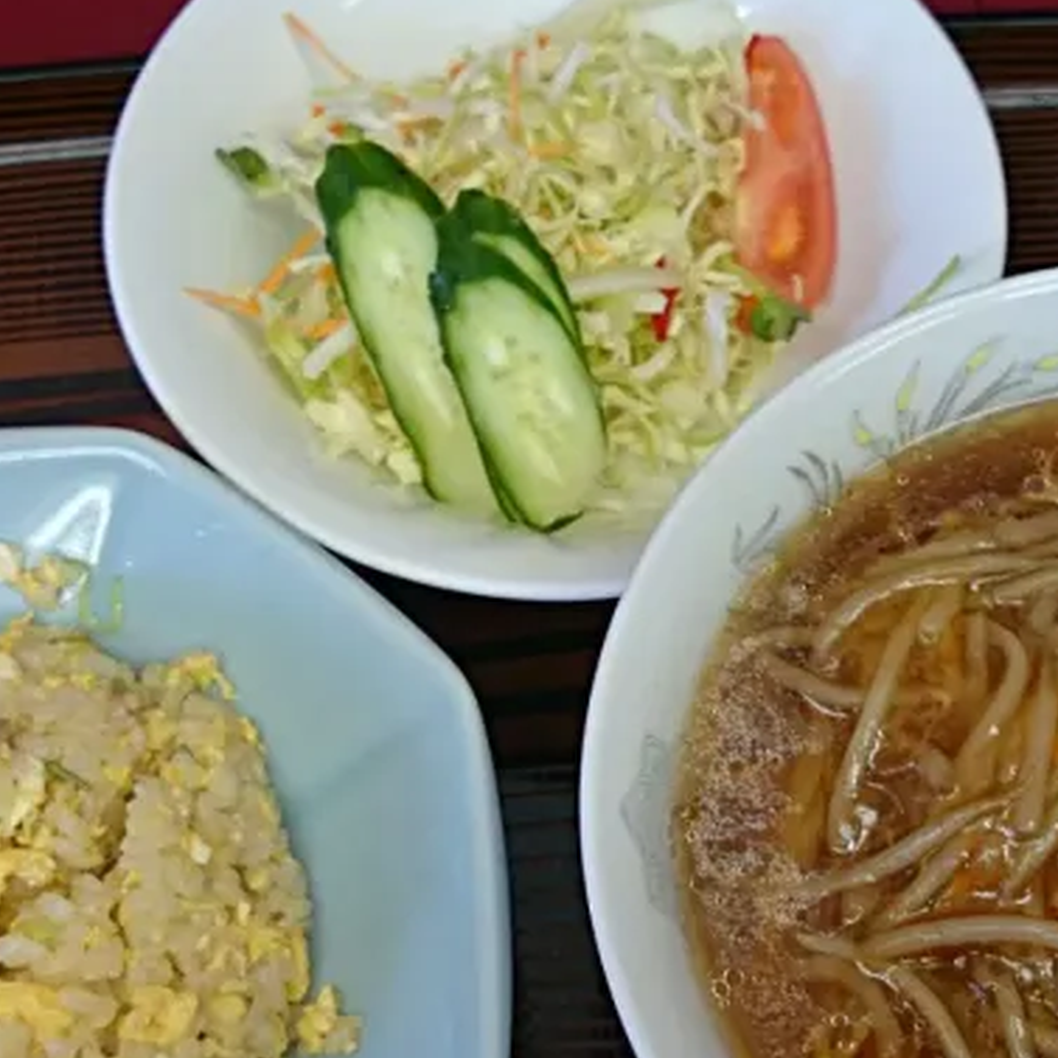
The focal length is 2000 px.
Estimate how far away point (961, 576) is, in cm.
29.9
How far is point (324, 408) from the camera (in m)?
0.360
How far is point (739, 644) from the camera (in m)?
0.293
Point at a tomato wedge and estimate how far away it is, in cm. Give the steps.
Location: (787, 181)
Edges: (775, 37), (795, 304)
Apparent size = sqrt((795 - 775)^2 + (304 - 37)^2) = 268 px
True size: about 5.2 cm
Distance = focal length * true size / apparent size = 2000 * 5.2 / 268 = 38.8 cm
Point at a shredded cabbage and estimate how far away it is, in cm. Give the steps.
Location: (593, 209)
Edges: (256, 192), (728, 214)
Apparent size = sqrt((728 - 256)^2 + (214 - 192)^2) = 473 px
True size: about 9.1 cm
Distance = focal length * true size / apparent size = 2000 * 9.1 / 473 = 38.5 cm
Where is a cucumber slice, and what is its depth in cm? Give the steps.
Location: (402, 310)
Edges: (349, 144), (461, 509)
Apparent size = sqrt((461 - 349)^2 + (509 - 144)^2) = 382 px
True size: about 6.7 cm
Distance = focal length * true size / apparent size = 2000 * 6.7 / 382 = 35.1 cm
